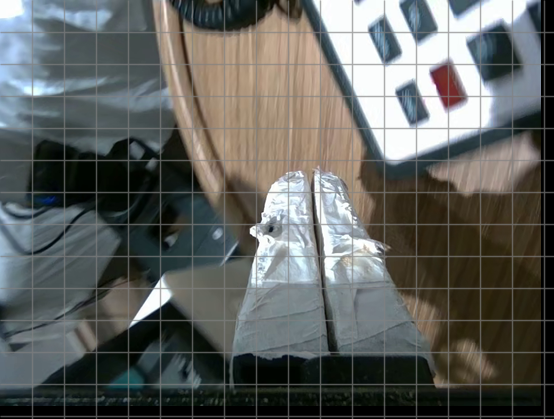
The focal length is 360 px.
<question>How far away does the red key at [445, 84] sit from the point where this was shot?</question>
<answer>10.6 centimeters</answer>
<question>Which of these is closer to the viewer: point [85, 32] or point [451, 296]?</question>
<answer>Point [451, 296]</answer>
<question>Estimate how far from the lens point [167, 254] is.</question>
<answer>51.6 centimeters</answer>
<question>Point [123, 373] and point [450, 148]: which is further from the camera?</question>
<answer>Point [123, 373]</answer>
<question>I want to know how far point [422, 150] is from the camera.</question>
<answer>12.0 centimeters</answer>
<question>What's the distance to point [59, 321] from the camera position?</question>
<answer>133.2 centimeters</answer>
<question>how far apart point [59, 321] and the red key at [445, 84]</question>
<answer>155.0 centimeters</answer>
